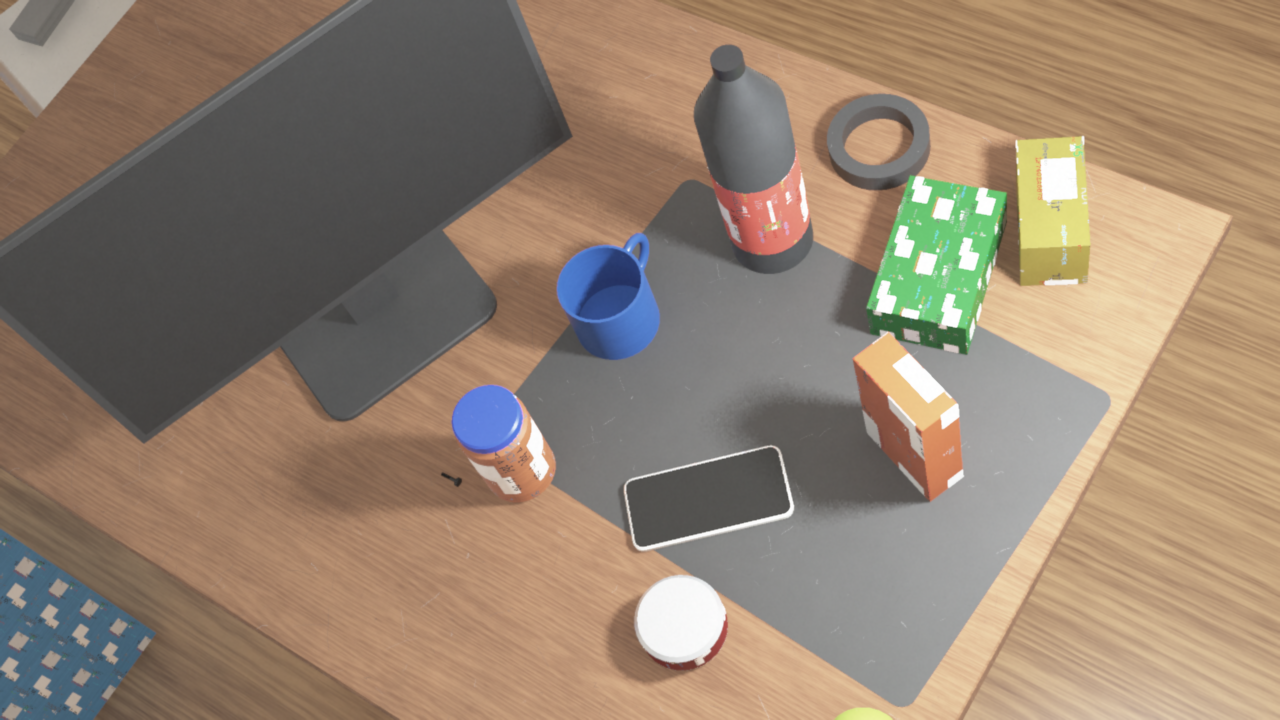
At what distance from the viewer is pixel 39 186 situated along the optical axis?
6.463 ft

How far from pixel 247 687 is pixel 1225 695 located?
4.555ft

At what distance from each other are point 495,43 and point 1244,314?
132.1cm

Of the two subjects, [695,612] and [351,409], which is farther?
[351,409]

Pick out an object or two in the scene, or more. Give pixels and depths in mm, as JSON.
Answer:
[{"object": "box", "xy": [937, 264], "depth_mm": 1603}]

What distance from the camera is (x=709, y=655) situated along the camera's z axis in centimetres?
150.9

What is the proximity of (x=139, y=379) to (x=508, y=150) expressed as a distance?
1.443 feet

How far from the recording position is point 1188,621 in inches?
86.07

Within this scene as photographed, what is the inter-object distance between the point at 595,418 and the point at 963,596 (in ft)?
1.359

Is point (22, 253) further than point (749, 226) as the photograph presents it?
No

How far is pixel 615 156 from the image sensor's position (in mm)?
1815

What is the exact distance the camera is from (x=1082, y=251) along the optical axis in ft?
5.152

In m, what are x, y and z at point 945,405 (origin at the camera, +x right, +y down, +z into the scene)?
(0.267, 0.040, 1.418)

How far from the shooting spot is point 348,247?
165.3 cm

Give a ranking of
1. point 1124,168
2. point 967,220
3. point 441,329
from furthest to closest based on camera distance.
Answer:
point 1124,168, point 441,329, point 967,220

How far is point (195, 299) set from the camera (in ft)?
5.160

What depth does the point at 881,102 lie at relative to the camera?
174.6 centimetres

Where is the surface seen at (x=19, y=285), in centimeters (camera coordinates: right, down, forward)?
(-54.6, -6.6, 142.7)
